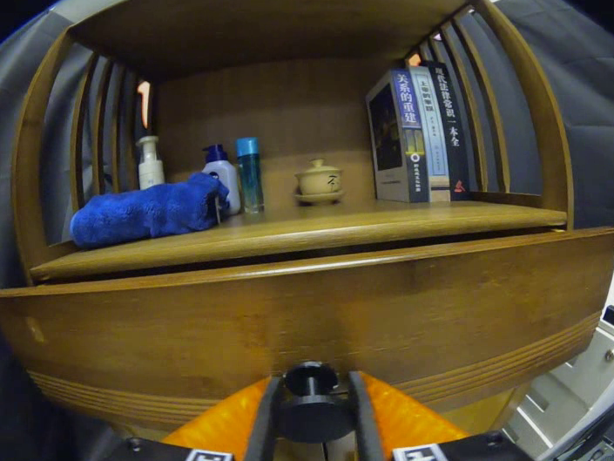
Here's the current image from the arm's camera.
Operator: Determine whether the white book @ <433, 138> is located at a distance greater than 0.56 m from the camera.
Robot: No.
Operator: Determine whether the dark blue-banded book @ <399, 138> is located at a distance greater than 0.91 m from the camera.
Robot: No.
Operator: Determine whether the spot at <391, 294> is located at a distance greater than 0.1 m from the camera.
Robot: Yes.
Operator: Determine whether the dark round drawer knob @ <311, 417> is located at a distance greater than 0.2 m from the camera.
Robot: No.
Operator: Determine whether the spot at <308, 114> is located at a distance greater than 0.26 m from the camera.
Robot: Yes.
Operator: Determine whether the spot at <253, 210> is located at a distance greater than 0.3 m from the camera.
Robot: Yes.
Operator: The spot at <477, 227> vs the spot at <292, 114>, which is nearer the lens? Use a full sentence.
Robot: Out of the spot at <477, 227> and the spot at <292, 114>, closest to the camera is the spot at <477, 227>.
